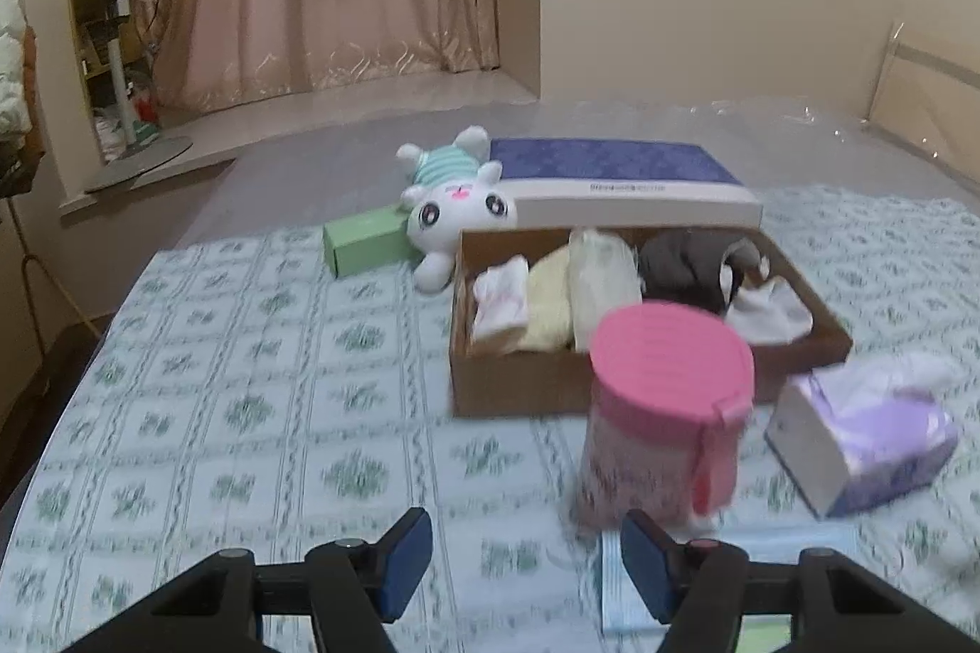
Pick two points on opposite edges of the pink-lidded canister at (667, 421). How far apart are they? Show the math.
Physical span ≈ 8.4 cm
Opposite edges: (589, 413), (743, 430)
Span in the image = sqrt((743 - 589)^2 + (430 - 413)^2) = 155 px
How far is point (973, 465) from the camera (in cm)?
36.1
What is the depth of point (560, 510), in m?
0.357
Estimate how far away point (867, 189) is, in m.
0.850
